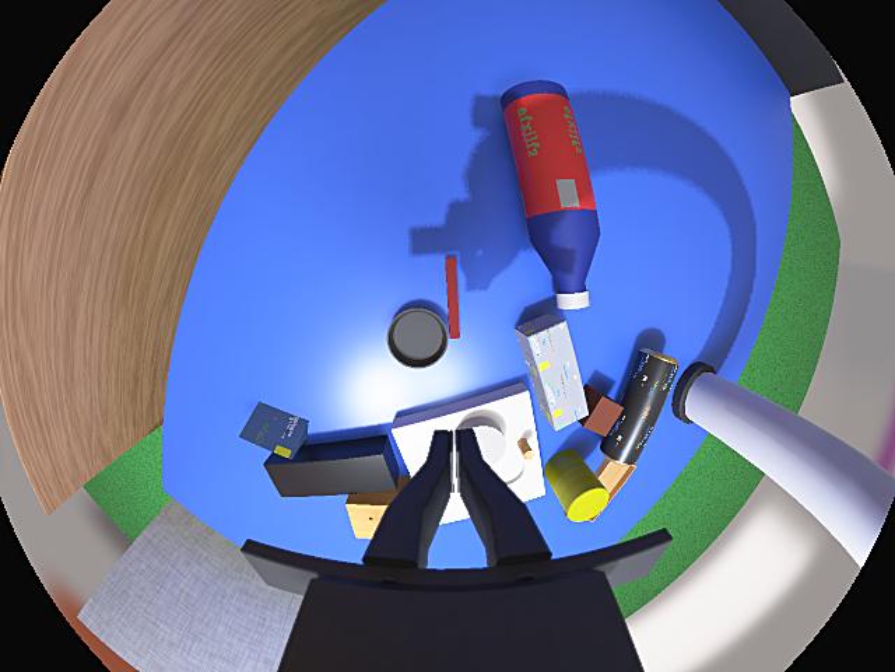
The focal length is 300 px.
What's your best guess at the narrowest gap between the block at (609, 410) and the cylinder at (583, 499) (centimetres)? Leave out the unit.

4.1

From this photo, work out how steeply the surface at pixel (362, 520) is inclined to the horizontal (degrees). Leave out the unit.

0

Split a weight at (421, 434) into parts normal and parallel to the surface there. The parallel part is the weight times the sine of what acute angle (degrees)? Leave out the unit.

0

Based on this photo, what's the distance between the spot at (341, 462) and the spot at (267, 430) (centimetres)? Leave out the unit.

8.9

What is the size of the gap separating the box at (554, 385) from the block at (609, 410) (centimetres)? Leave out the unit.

0.7

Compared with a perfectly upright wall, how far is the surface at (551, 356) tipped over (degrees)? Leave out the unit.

90

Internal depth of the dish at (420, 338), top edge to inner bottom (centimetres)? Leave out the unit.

1.2

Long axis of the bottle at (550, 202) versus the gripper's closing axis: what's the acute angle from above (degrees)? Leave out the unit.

82

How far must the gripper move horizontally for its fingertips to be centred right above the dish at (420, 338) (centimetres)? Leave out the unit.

3.0

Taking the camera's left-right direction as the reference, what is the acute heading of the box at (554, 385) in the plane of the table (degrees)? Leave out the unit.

68

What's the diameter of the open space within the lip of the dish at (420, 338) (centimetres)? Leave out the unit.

5.3

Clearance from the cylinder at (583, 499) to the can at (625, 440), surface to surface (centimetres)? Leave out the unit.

2.3

